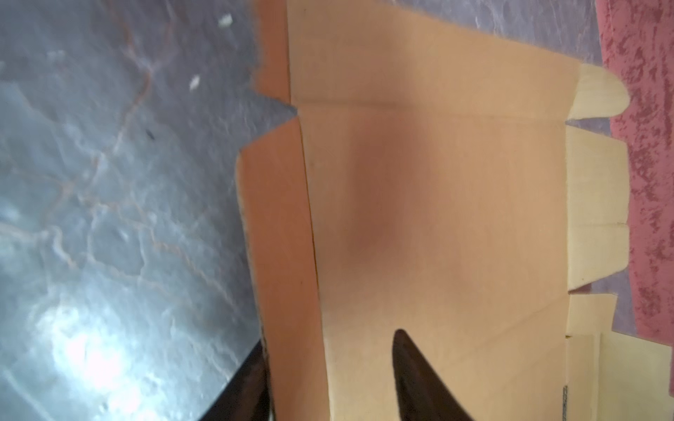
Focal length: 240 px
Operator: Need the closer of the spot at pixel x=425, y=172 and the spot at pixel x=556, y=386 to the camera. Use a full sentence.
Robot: The nearer to the camera, of the spot at pixel x=425, y=172 and the spot at pixel x=556, y=386, is the spot at pixel x=425, y=172.
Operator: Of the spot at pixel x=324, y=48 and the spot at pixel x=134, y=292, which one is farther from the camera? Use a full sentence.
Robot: Of the spot at pixel x=134, y=292 and the spot at pixel x=324, y=48, the camera is farther from the spot at pixel x=324, y=48.
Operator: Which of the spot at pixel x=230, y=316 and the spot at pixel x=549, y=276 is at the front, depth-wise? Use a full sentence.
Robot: Looking at the spot at pixel x=230, y=316 and the spot at pixel x=549, y=276, what sits nearer the lens is the spot at pixel x=230, y=316.
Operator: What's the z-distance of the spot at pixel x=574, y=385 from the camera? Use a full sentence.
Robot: The distance from the camera to the spot at pixel x=574, y=385 is 25.6 centimeters.
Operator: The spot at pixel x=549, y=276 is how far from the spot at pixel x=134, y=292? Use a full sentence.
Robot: In the real scene, the spot at pixel x=134, y=292 and the spot at pixel x=549, y=276 are separated by 31.3 centimeters, point to point.
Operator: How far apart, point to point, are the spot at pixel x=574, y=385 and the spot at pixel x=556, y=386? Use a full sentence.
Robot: The straight-line distance between the spot at pixel x=574, y=385 and the spot at pixel x=556, y=386 is 4.1 centimeters.
